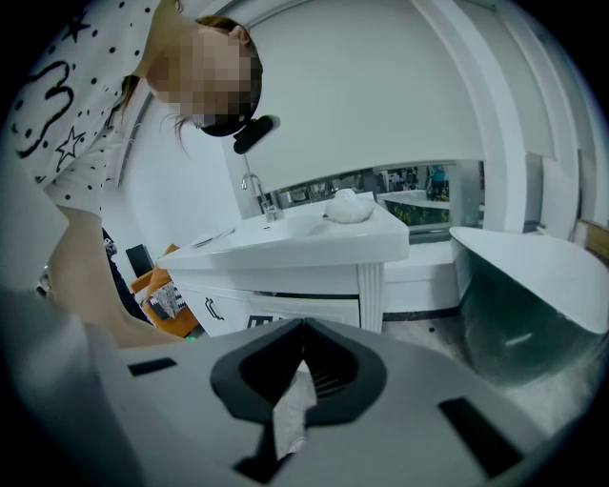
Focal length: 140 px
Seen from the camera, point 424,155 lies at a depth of 0.58 meters.
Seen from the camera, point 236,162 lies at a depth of 0.86 meters.
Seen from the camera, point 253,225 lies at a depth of 0.83 meters.
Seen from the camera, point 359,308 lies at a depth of 0.29 meters.
